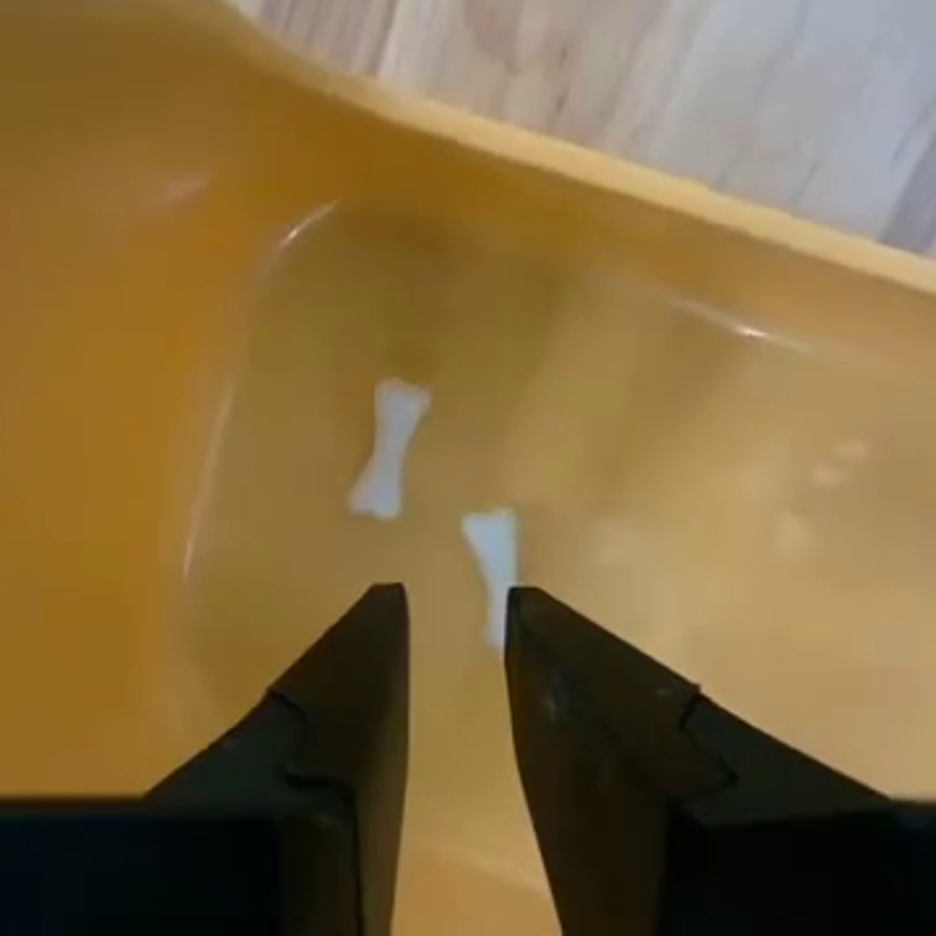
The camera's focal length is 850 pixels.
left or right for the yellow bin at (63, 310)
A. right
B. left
B.

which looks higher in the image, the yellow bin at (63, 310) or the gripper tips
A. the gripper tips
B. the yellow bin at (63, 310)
B.

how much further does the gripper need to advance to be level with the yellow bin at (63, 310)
0.5 inches

